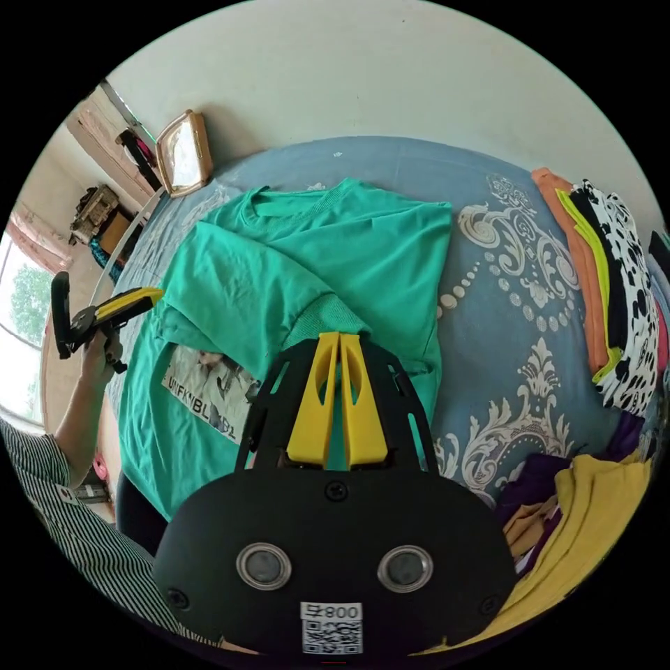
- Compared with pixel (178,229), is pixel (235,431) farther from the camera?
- No
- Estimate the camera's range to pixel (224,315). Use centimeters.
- Its depth is about 27.9 cm.
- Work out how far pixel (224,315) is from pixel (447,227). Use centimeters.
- I'd say 36.5 cm.
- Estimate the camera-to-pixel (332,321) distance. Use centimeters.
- Roughly 21.1 cm from the viewpoint.
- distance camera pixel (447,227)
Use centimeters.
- Maybe 23.2 cm.
